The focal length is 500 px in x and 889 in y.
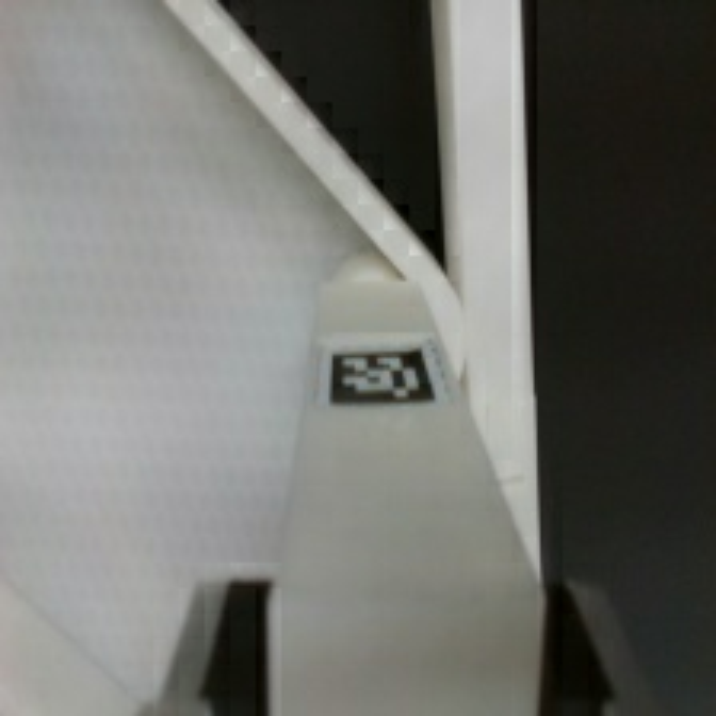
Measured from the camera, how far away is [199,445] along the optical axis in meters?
0.187

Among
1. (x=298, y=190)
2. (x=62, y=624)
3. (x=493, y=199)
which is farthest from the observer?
(x=62, y=624)

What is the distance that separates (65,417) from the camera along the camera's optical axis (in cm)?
18.4

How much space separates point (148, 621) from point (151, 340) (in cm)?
6.4

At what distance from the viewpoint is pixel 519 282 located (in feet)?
0.501

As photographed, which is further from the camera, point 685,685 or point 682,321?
point 685,685

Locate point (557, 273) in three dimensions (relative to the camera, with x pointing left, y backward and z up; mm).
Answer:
(-71, -184, 16)

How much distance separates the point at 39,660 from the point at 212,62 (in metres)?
0.147

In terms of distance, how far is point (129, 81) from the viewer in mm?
167

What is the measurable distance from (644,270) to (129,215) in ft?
0.602

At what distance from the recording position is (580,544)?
0.657ft

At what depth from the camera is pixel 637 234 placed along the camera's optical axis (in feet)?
0.602

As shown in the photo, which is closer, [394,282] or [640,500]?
[394,282]

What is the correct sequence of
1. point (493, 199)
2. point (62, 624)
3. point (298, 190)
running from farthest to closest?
point (62, 624) > point (298, 190) > point (493, 199)

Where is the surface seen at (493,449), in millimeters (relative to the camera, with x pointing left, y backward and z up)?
(-42, -161, -17)

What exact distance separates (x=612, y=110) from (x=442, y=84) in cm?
6.4

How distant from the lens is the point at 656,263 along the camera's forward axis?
185mm

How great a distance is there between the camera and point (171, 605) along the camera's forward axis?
19.7cm

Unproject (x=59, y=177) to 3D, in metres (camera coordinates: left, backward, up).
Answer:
(0.103, -0.171, 0.033)

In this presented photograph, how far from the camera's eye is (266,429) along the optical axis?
0.613ft

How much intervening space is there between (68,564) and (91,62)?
0.105 m

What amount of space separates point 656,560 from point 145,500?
20.0 centimetres
